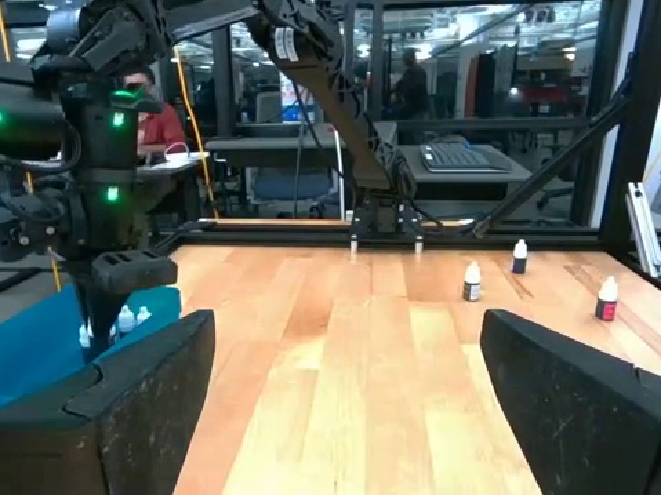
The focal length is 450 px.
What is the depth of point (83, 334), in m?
0.423
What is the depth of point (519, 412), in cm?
9.0
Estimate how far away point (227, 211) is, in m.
2.257
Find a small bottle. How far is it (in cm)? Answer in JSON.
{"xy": [607, 297], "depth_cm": 49.8}
